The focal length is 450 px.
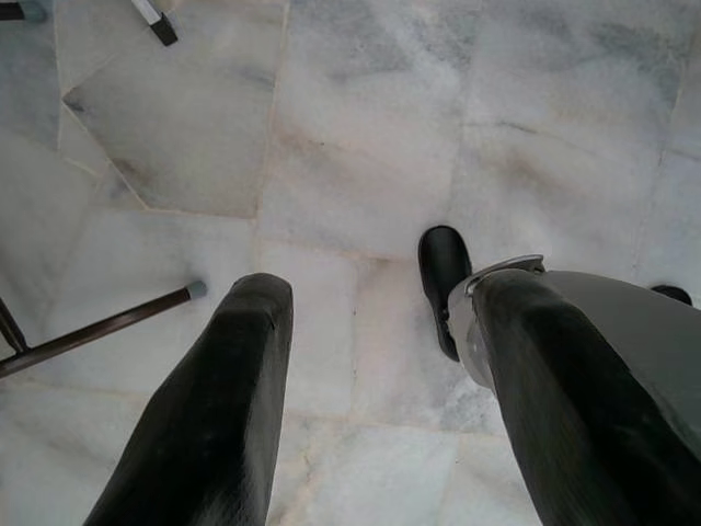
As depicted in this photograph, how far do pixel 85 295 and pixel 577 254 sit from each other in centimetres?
71.6

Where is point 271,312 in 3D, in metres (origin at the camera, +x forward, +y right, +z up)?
(0.076, -0.014, -0.009)

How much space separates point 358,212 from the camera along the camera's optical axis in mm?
634

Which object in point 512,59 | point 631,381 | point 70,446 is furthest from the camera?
point 70,446

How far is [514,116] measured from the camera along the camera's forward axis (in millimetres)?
615

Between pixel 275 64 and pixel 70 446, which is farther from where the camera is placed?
pixel 70 446

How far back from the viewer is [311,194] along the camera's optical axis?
0.635 m

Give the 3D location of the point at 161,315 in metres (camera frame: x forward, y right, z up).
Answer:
(0.663, -0.288, -0.080)

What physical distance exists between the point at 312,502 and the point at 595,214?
598 millimetres

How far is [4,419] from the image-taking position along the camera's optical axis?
27.91 inches

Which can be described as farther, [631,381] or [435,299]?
[435,299]

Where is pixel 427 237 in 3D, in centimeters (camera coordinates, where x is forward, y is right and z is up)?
(62.0, 10.0, 3.3)

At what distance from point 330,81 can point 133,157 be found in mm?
304

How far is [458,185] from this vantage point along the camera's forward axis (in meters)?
0.626

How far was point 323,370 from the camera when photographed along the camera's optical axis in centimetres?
66.3

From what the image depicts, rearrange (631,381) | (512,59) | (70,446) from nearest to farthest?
(631,381)
(512,59)
(70,446)

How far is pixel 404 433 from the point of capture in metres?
0.669

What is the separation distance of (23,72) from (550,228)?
78.1 centimetres

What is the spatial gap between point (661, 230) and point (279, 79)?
569mm

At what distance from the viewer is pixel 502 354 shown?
0.088 metres

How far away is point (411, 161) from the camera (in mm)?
625

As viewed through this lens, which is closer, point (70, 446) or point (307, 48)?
point (307, 48)

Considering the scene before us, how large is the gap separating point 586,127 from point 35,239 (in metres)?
0.809
